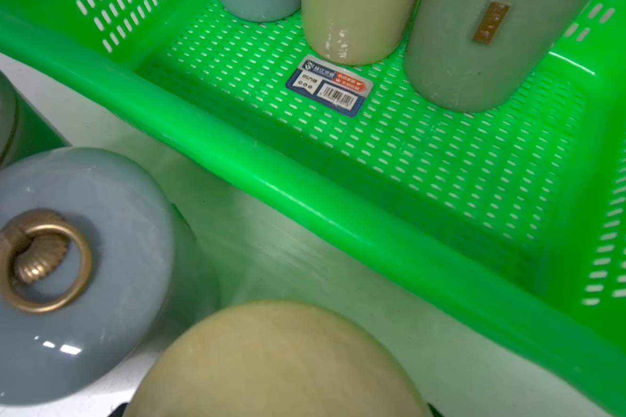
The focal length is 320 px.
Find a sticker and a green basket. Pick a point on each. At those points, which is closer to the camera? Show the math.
Sticker: at (319, 80), depth ≈ 22.6 cm
Green basket: at (538, 213), depth ≈ 18.8 cm
Comparison: 18.8 < 22.6
Answer: green basket
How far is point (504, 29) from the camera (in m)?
0.160
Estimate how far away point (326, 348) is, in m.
0.077
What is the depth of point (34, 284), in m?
0.088
